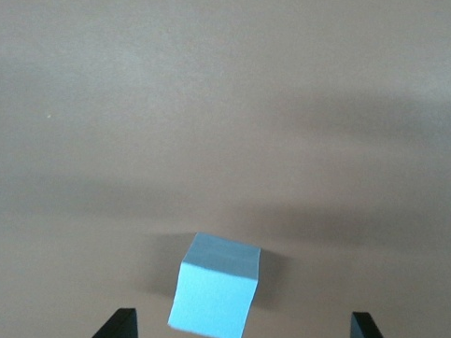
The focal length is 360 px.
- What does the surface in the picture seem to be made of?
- It's hard to be sure, but it looks like a smooth, slightly shiny material such as metal or a coated board.
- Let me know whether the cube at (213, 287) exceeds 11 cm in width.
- No.
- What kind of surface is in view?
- A plain, smooth greyish-brown surface
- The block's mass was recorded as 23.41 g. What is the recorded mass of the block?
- 23.41 g
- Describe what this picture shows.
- A light blue block sits on a plain greyish-brown surface, with two dark gripper tips at the bottom edge of the view.
